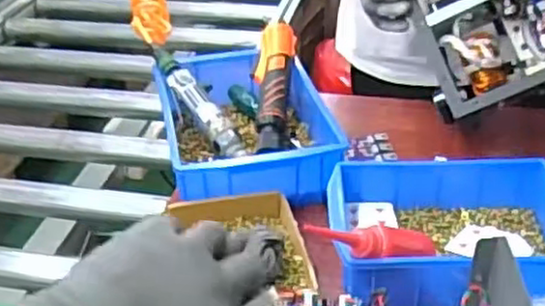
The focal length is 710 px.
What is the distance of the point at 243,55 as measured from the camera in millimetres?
1041

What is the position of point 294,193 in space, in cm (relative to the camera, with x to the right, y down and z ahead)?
(2.6, 4.9, 84.6)

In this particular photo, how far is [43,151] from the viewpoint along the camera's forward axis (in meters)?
1.239

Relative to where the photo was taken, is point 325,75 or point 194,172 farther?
point 325,75

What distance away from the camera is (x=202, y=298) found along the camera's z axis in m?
0.351

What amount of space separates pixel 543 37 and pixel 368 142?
0.252m

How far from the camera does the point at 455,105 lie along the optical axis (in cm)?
88.5

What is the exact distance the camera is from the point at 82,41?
1.762m

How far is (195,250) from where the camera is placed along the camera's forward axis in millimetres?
373

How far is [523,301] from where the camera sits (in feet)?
1.358

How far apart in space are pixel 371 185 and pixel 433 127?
0.253m

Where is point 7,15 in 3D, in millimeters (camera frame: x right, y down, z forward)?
(-610, -314, 1639)

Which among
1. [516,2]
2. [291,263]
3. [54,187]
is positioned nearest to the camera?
[291,263]

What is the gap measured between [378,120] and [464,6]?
0.248 m

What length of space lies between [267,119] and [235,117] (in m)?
0.106

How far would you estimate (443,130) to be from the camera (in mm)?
1020

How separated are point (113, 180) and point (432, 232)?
2.752ft

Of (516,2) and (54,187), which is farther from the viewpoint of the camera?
(54,187)

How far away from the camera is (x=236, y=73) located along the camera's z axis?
104.2 centimetres

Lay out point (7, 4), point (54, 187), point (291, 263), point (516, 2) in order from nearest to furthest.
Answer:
point (291, 263) → point (516, 2) → point (54, 187) → point (7, 4)

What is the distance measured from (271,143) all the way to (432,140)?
0.261 meters

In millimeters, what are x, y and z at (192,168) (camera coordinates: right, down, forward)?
(-92, 18, 814)
